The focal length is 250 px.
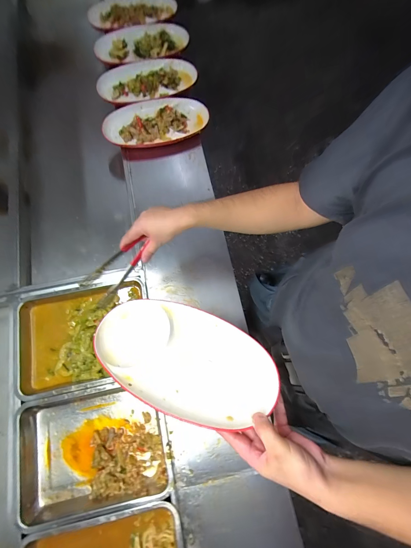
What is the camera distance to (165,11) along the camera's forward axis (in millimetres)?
871

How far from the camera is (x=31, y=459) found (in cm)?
59.3

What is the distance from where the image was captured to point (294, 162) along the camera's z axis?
1681 millimetres

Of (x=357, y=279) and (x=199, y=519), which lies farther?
(x=199, y=519)

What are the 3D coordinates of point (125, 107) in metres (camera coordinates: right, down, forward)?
(-0.259, -0.537, 0.803)

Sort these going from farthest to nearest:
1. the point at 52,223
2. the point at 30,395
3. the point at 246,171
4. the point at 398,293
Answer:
1. the point at 246,171
2. the point at 52,223
3. the point at 30,395
4. the point at 398,293

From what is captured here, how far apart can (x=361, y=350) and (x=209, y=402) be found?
0.239 metres

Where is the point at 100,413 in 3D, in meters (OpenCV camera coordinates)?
(-0.265, 0.355, 0.632)

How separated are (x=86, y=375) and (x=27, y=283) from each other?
32.0 centimetres

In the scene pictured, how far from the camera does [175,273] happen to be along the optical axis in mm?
694

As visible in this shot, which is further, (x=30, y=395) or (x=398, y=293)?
(x=30, y=395)

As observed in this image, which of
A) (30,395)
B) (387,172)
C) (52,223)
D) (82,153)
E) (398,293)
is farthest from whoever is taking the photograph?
(82,153)

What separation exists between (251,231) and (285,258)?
1032 millimetres

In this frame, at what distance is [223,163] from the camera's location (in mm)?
1619

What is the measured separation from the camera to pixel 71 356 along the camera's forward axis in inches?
25.79

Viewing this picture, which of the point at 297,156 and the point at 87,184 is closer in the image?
the point at 87,184

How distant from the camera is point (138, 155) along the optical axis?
80.2 centimetres

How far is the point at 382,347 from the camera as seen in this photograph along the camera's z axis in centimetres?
25.4

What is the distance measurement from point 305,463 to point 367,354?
0.521 ft

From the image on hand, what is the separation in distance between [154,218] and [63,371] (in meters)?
0.478

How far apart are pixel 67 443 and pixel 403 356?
72.9cm

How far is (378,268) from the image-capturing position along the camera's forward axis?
24.2cm

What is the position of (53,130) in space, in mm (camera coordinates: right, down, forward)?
(-537, -506, 880)
